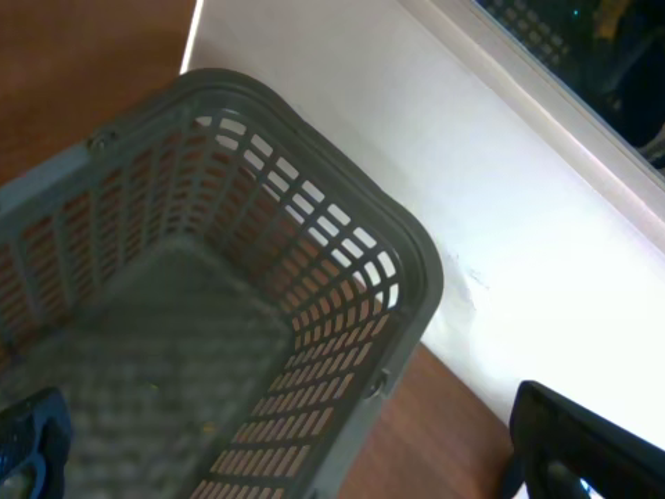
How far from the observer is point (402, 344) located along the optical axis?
36.8 cm

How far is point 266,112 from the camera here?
42.6cm

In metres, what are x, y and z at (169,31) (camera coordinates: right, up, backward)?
(-0.215, 0.288, -0.575)

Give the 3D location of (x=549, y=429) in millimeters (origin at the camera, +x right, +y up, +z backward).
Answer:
(39, -33, -85)

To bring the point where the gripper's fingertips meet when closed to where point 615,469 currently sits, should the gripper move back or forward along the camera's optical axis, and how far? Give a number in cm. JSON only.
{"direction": "back", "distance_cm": 2.4}

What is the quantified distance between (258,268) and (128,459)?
0.262m

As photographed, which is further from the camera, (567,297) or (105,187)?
(567,297)

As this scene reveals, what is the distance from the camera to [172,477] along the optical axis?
46.5cm

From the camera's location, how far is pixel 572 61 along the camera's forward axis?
214.8 centimetres

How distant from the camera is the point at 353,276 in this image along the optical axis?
1.664ft

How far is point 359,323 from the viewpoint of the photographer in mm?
458

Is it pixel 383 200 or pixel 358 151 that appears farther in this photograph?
pixel 358 151

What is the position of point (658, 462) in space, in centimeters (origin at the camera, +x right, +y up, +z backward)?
(4.7, -3.1, -6.9)

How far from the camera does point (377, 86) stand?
0.530 metres

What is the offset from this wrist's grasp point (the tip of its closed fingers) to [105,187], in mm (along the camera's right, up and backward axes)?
(-180, 85, -265)

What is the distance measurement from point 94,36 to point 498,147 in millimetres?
459

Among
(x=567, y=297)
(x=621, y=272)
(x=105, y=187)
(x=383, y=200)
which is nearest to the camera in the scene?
(x=105, y=187)

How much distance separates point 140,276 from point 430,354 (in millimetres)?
467

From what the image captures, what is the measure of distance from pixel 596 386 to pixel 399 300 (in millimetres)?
375

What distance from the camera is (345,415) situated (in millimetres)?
330

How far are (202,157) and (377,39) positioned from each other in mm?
229

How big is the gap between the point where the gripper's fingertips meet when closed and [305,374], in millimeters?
384

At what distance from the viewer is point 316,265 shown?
51.3 cm

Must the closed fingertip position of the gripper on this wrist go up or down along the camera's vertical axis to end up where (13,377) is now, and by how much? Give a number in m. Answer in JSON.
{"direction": "down", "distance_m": 0.097}

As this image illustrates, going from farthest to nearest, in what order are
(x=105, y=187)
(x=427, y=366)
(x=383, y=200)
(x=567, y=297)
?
1. (x=427, y=366)
2. (x=567, y=297)
3. (x=383, y=200)
4. (x=105, y=187)

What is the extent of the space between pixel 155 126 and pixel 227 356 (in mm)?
300

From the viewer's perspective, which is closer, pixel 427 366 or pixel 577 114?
pixel 577 114
